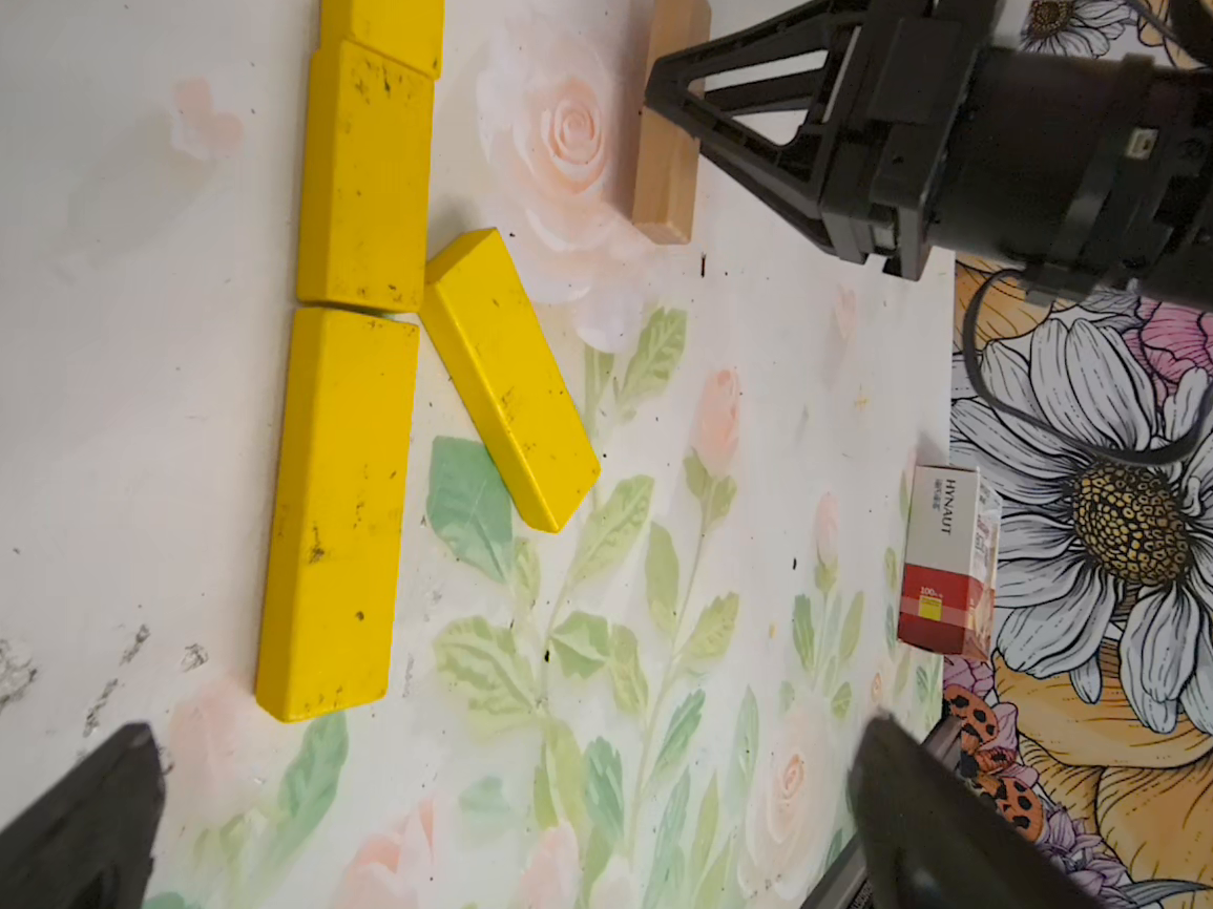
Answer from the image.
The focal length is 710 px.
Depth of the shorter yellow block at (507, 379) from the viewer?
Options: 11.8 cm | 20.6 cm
20.6 cm

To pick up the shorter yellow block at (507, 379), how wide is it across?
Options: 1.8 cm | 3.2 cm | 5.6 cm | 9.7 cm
3.2 cm

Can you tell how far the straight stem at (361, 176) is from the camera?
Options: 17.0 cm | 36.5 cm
17.0 cm

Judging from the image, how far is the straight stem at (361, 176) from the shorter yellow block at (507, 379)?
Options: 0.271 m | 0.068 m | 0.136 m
0.068 m

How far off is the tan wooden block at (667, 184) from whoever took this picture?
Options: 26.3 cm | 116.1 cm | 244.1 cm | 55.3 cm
26.3 cm

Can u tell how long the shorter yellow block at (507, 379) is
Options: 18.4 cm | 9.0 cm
9.0 cm

